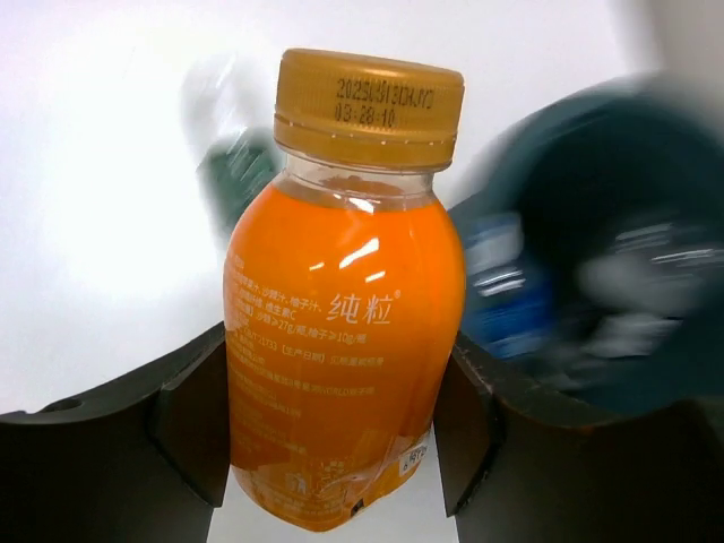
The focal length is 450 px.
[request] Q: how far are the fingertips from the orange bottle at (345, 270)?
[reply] about 2.6 inches
